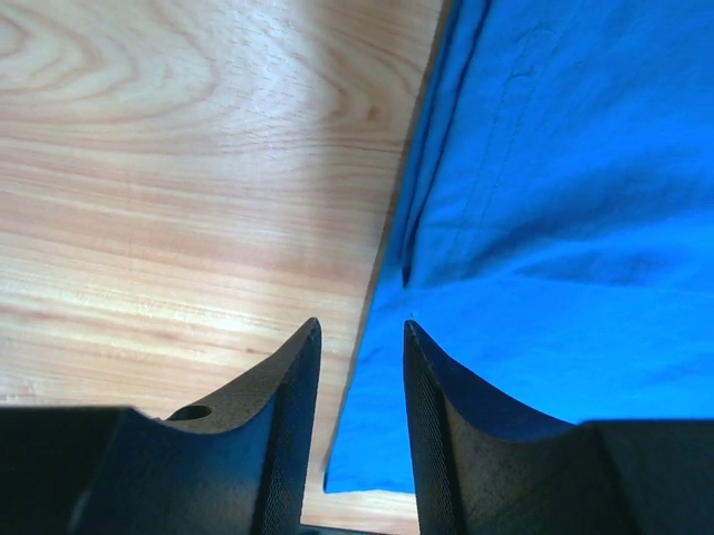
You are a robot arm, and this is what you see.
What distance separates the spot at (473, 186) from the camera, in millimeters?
Around 134 mm.
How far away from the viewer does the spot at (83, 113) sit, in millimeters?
About 126 mm.
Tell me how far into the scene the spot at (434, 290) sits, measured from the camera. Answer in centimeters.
It's about 16.4 cm away.
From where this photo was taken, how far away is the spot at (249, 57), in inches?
It's about 4.5 in away.
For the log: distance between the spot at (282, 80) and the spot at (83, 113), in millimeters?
Close to 61 mm.
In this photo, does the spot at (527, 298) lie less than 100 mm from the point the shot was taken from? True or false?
false
